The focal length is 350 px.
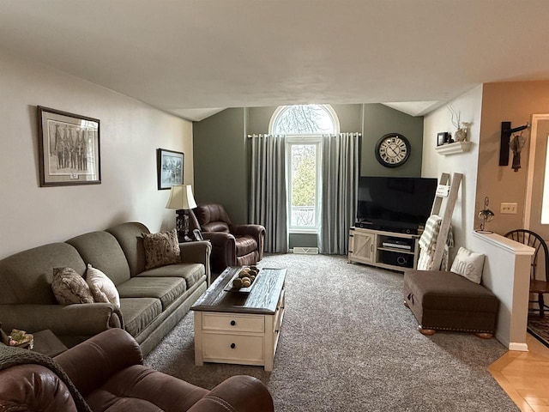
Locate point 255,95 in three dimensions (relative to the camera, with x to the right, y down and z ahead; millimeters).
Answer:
(-225, -1283, 4094)

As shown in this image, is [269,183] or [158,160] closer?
[158,160]

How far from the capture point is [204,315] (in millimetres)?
2682

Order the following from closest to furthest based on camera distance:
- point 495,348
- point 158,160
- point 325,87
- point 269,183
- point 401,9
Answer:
point 401,9 → point 495,348 → point 325,87 → point 158,160 → point 269,183

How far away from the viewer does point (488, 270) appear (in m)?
3.35

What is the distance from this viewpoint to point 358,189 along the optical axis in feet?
19.3

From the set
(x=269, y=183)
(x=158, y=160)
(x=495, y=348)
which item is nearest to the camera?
(x=495, y=348)

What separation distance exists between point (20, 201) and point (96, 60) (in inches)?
49.6

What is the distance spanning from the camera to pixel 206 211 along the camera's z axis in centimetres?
563

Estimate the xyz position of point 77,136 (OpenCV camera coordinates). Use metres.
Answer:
(-1.87, -0.66, 3.35)

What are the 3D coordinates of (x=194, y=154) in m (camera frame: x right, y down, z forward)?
(-1.47, -0.93, 6.43)

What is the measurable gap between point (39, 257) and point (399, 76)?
11.2 feet

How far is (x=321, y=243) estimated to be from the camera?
251 inches

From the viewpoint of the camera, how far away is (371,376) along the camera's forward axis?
8.47 ft

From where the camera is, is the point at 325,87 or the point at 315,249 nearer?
the point at 325,87

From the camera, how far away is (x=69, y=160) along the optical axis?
128 inches

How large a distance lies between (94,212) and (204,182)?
9.47ft

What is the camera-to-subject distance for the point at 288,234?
6.55m

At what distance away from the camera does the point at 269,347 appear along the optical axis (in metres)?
2.64

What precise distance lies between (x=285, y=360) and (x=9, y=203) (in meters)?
2.42

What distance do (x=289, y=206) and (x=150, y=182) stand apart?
8.72 ft

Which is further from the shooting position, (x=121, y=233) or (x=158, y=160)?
(x=158, y=160)

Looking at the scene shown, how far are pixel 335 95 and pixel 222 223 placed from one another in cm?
286
